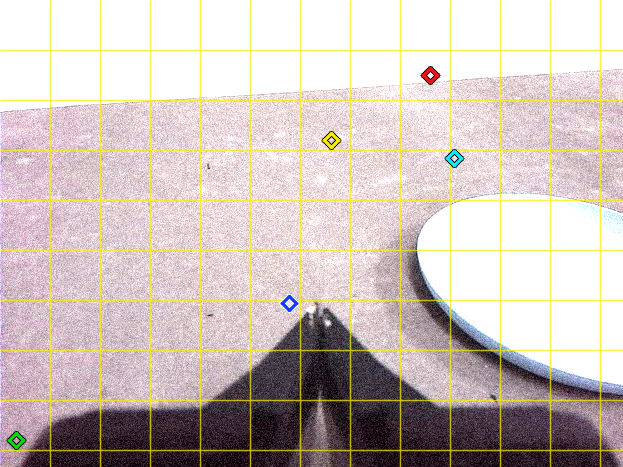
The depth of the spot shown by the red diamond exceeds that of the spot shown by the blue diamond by 49.8 cm.
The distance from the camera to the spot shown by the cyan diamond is 52.8 cm.
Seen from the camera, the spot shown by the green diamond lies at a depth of 22.7 cm.
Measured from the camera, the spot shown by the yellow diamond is 57.5 cm away.
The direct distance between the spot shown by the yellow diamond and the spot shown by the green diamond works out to 45.1 cm.
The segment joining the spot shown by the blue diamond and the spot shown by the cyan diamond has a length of 31.6 cm.
